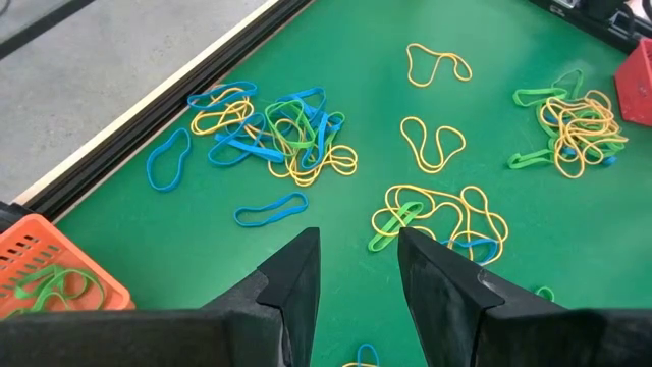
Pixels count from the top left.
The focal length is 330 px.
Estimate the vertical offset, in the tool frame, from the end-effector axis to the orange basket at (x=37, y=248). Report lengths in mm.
Shift 89 millimetres down.

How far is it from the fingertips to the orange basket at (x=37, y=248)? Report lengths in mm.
About 310 millimetres from the orange basket at (x=37, y=248).

